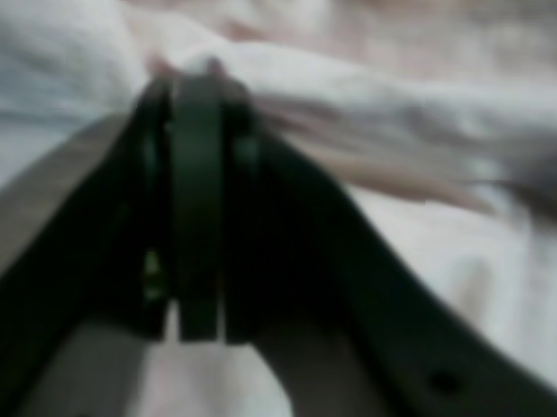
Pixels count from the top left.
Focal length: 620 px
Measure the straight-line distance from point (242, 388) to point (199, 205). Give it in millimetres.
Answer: 60
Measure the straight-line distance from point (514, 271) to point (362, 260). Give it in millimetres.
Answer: 90
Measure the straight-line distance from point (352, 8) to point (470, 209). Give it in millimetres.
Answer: 54
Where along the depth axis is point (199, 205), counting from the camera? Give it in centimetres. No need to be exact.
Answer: 9
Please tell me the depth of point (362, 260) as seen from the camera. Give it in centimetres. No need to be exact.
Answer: 8
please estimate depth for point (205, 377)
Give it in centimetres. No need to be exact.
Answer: 14
